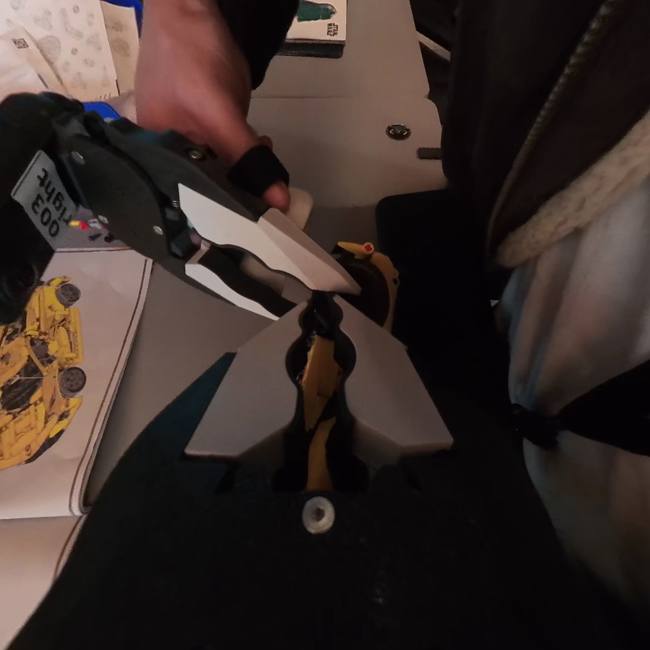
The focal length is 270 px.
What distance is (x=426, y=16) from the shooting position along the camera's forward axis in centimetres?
81.7

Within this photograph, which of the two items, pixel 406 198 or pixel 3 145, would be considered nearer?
pixel 3 145

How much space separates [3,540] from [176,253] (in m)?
0.26

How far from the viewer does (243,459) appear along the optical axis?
63 mm

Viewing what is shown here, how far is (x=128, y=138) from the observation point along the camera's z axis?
4.61 inches

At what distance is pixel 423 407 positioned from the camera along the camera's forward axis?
7.5 centimetres

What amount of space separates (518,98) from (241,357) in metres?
0.20

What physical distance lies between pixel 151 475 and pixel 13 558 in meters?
0.28

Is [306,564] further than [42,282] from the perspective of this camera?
No

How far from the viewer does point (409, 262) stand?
289 mm

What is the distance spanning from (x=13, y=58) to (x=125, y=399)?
378 millimetres

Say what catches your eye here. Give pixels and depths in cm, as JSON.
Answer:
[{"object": "yellow panel", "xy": [322, 380], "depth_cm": 14.6}, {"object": "grey table", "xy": [351, 158], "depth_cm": 36.8}, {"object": "instruction booklet", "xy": [52, 369], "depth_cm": 26.0}]

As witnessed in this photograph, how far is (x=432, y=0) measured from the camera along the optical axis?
78.6cm

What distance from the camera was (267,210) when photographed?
13.0cm

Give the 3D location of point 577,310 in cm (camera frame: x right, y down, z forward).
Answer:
(16.8, -1.0, 18.1)

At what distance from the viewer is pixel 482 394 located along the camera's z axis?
9.27 inches

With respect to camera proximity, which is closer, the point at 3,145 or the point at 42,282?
the point at 3,145

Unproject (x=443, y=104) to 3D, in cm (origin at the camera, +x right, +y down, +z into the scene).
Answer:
(26.3, -48.8, 60.4)
